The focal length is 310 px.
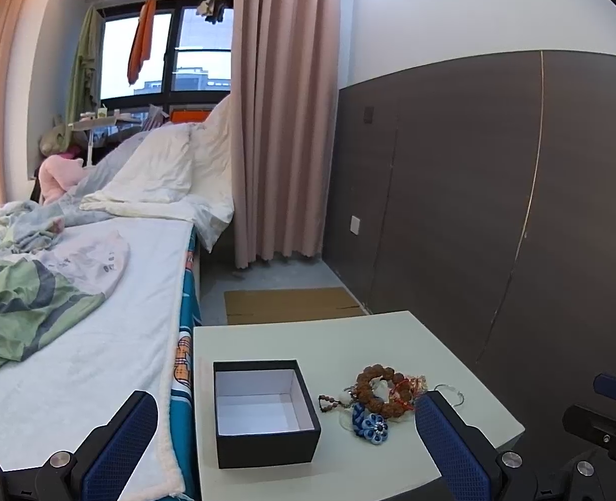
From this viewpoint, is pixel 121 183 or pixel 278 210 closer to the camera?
pixel 121 183

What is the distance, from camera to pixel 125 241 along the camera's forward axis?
34.21 inches

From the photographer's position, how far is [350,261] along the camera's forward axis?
173.9 centimetres

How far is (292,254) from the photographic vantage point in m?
2.196

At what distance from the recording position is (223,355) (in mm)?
437

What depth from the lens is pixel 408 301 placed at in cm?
121.6

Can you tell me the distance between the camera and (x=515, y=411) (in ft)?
2.091

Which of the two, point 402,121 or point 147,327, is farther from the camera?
point 402,121

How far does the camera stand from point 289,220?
1.907 meters

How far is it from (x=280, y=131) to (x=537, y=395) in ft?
5.572

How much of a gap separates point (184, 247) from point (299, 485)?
2.553 feet

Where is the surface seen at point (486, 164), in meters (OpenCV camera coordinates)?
(0.551, -0.287, 0.821)

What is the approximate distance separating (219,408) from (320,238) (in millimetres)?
1761

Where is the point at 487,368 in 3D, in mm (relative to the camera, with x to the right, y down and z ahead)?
(557, 332, 779)

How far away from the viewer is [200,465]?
251mm

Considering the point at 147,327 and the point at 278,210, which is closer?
the point at 147,327

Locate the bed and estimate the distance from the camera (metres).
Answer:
[47,356], 0.344 metres

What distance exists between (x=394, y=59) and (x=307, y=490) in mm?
1663
